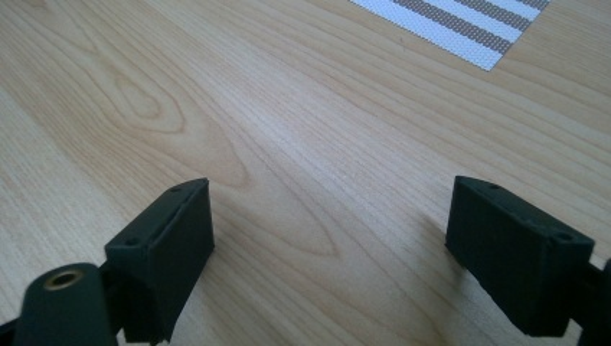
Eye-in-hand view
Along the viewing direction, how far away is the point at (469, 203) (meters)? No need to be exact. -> It's 0.08m away.
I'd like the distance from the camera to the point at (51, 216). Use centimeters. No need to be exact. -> About 11cm.
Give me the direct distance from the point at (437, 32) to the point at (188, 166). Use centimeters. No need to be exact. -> I'd say 13cm.
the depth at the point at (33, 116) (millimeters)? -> Approximately 127mm.
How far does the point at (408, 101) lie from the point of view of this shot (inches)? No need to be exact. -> The point at (408, 101) sits about 5in away.
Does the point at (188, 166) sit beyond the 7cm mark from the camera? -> Yes
